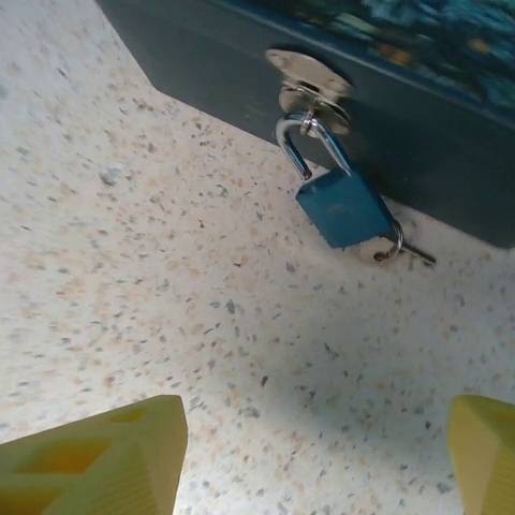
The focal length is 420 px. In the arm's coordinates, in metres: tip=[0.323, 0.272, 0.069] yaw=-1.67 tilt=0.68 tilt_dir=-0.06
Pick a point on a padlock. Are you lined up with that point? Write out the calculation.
Padlock: at (341, 204)
Where the gripper would land if lowered vertically: (321, 394)
Gap right in the image ≈ 0.008 m
Gap up in the image ≈ 0.061 m
Image right, in the arm's axes = (cos(yaw), sin(yaw)) = (cos(-1.67), sin(-1.67)) = (-0.099, -0.995)
Image up, in the arm's axes = (-sin(yaw), cos(yaw)) = (0.995, -0.099)
Move = gap right × image right + gap up × image up = 0.008 × (-0.099, -0.995) + 0.061 × (0.995, -0.099) = (0.060, -0.014) m
Target = tip + move = (0.323, 0.272) + (0.060, -0.014) = (0.383, 0.258) m
Length of the move = √(0.060² + (-0.014)²) = 0.062 m
Lined up (within 0.02 m)? 0.062 ≥ 0.02, so no
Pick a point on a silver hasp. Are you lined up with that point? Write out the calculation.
Silver hasp: at (309, 86)
Where the gripper would land if lowered vertically: (321, 394)
Gap right in the image ≈ -0.001 m
Gap up in the image ≈ 0.082 m
Image right, in the arm's axes = (cos(yaw), sin(yaw)) = (cos(-1.67), sin(-1.67)) = (-0.099, -0.995)
Image up, in the arm's axes = (-sin(yaw), cos(yaw)) = (0.995, -0.099)
Move = gap right × image right + gap up × image up = -0.001 × (-0.099, -0.995) + 0.082 × (0.995, -0.099) = (0.082, -0.007) m
Target = tip + move = (0.323, 0.272) + (0.082, -0.007) = (0.405, 0.265) m
Length of the move = √(0.082² + (-0.007)²) = 0.082 m
Lined up (within 0.02 m)? 0.082 ≥ 0.02, so no
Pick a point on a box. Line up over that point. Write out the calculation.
Box: at (470, 161)
Where the gripper would land if lowered vertically: (321, 394)
Gap right in the image ≈ 0.040 m
Gap up in the image ≈ 0.062 m
Image right, in the arm's axes = (cos(yaw), sin(yaw)) = (cos(-1.67), sin(-1.67)) = (-0.099, -0.995)
Image up, in the arm's axes = (-sin(yaw), cos(yaw)) = (0.995, -0.099)
Move = gap right × image right + gap up × image up = 0.040 × (-0.099, -0.995) + 0.062 × (0.995, -0.099) = (0.058, -0.046) m
Target = tip + move = (0.323, 0.272) + (0.058, -0.046) = (0.381, 0.226) m
Length of the move = √(0.058² + (-0.046)²) = 0.074 m
Lined up already (within 0.02 m)? 0.074 ≥ 0.02, so no
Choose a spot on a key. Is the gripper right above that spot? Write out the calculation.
Key: at (397, 252)
Where the gripper would land if lowered vertically: (321, 394)
Gap right in the image ≈ 0.029 m
Gap up in the image ≈ 0.050 m
Image right, in the arm's axes = (cos(yaw), sin(yaw)) = (cos(-1.67), sin(-1.67)) = (-0.099, -0.995)
Image up, in the arm's axes = (-sin(yaw), cos(yaw)) = (0.995, -0.099)
Move = gap right × image right + gap up × image up = 0.029 × (-0.099, -0.995) + 0.050 × (0.995, -0.099) = (0.047, -0.034) m
Target = tip + move = (0.323, 0.272) + (0.047, -0.034) = (0.370, 0.238) m
Length of the move = √(0.047² + (-0.034)²) = 0.058 m
Lined up (within 0.02 m)? 0.058 ≥ 0.02, so no
